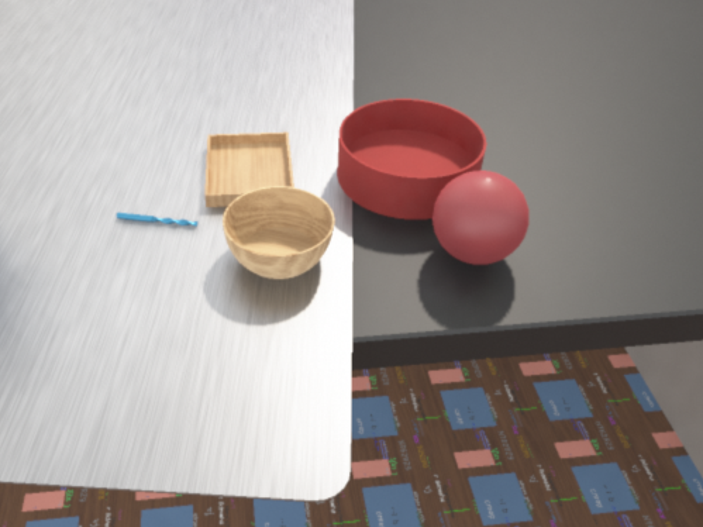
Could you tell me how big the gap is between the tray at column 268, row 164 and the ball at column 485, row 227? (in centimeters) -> 9.5 cm.
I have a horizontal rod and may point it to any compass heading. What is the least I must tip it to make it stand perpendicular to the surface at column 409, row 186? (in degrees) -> 0 deg.
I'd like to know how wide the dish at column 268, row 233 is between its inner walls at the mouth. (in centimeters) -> 6.5 cm.
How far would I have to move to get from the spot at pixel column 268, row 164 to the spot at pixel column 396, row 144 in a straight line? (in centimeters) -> 9.6 cm.
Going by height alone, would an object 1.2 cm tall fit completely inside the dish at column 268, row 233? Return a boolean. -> True
